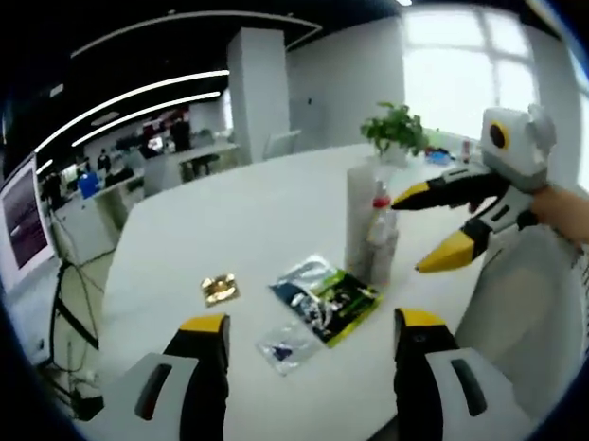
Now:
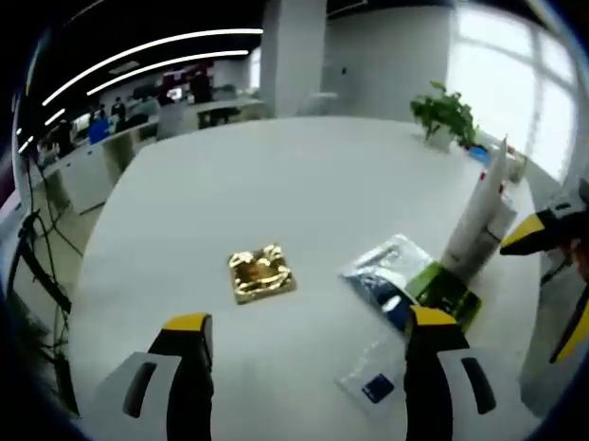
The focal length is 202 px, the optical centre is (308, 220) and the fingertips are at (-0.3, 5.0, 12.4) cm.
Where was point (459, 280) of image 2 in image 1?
[360, 282]
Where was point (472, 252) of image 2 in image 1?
[362, 257]
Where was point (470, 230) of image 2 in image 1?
[351, 242]
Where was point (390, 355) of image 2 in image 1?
[292, 331]
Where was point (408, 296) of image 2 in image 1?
[310, 294]
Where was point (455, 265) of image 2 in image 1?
[352, 270]
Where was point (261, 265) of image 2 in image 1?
[220, 284]
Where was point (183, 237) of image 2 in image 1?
[174, 272]
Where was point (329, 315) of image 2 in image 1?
[257, 309]
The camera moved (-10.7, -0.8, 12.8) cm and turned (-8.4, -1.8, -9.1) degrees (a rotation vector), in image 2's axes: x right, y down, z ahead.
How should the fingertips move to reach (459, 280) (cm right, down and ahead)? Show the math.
Same point in image 1: (360, 282)
Lens distortion: too large to triangulate
Estimated depth: about 19.5 cm
Right of the camera: about 19.4 cm
Down from the camera: about 7.7 cm
From the fingertips = (right, down, depth) - fingertips = (19.4, 7.7, 19.5) - (-0.3, 5.0, 12.4) = (19.7, 2.7, 7.1) cm
Between the fingers? no
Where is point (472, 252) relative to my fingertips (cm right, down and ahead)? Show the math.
Same point in image 1: (362, 257)
Lens distortion: too large to triangulate
Estimated depth: about 17.4 cm
Right of the camera: about 19.2 cm
Down from the camera: about 3.7 cm
From the fingertips = (right, down, depth) - fingertips = (19.2, 3.7, 17.4) - (-0.3, 5.0, 12.4) = (19.5, -1.3, 5.0) cm
Between the fingers? no
